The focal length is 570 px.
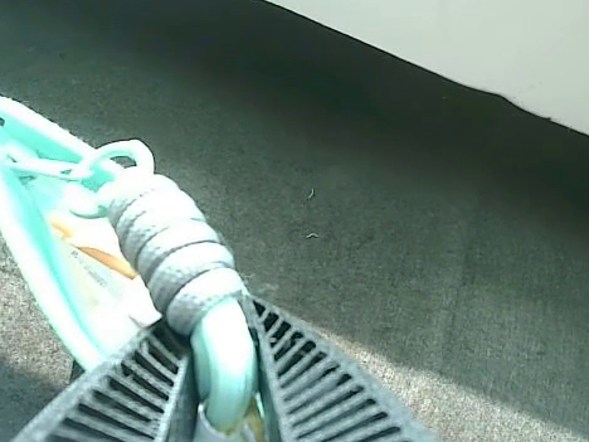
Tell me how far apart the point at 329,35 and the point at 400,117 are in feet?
0.317

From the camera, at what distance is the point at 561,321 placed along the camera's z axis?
39.1 cm

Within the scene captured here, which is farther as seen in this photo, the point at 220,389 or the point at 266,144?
the point at 266,144

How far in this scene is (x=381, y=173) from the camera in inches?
16.69

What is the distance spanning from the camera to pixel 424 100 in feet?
1.521

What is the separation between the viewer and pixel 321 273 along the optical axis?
378mm

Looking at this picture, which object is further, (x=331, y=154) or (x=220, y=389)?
(x=331, y=154)

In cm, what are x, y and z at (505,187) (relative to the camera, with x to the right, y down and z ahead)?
(16.0, -2.6, 43.7)

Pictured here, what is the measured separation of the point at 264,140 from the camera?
42.0 cm

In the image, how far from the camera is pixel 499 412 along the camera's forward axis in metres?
0.355

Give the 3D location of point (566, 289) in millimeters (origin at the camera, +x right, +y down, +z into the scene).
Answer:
(190, 47, 404)

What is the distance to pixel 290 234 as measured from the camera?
38.7cm

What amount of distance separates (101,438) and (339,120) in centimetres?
37.6

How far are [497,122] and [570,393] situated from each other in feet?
0.698

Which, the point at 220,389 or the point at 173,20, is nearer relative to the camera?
the point at 220,389

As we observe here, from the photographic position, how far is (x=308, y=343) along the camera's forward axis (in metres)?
0.111

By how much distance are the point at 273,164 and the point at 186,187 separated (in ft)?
0.215
